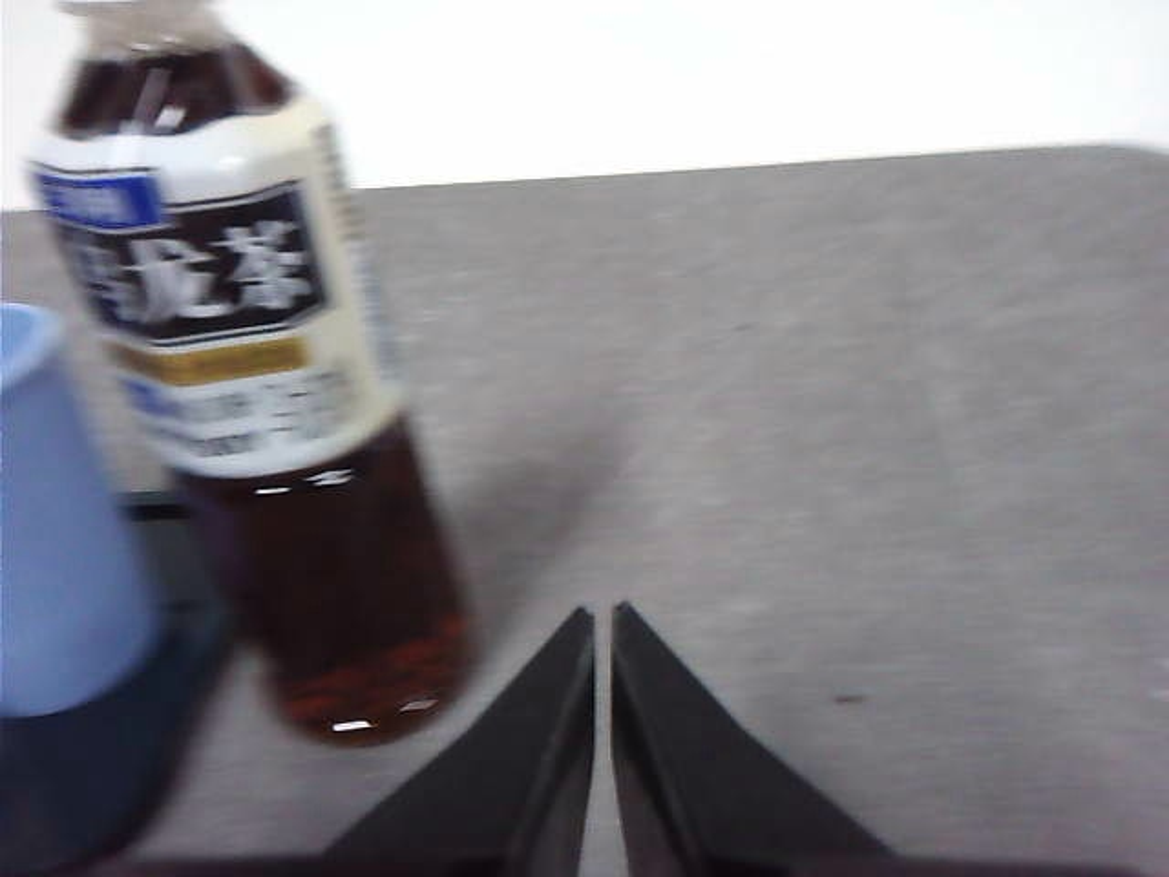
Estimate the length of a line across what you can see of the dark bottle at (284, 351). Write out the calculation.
Physical size ≈ 5.6 cm
Endpoints: (132, 405), (377, 319)
Apparent size = √((377 − 132)² + (405 − 319)²) = 260 px
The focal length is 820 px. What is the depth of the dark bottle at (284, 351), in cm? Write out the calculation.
Distance from the camera = focal length × physical size ÷ apparent size = 820 × 5.6 ÷ 260 = 17.7 cm
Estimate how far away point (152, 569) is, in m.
0.306
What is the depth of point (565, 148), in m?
0.671
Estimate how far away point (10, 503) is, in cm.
21.7
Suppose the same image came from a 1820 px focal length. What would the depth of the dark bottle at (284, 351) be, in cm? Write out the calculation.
Distance from the camera = focal length × physical size ÷ apparent size = 1820 × 5.6 ÷ 260 = 39.2 cm
